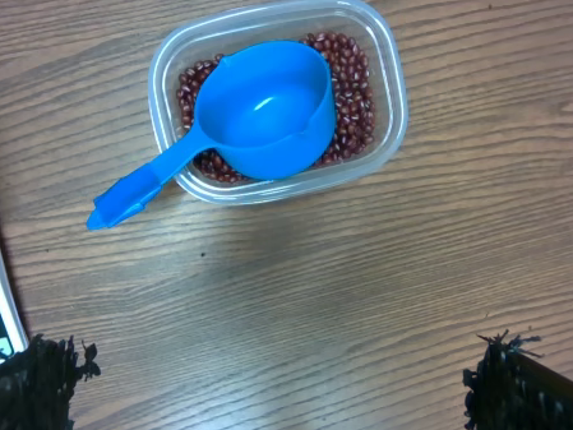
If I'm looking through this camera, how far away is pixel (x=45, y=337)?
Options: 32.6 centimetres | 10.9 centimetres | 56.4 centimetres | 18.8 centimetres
32.6 centimetres

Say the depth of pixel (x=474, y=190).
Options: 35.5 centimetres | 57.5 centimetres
35.5 centimetres

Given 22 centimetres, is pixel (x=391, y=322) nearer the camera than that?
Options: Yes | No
No

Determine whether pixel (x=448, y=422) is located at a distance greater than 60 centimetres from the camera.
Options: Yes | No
No

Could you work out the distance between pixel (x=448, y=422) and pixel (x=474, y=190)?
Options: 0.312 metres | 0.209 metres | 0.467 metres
0.209 metres

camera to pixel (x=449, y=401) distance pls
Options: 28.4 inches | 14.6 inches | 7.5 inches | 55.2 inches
14.6 inches

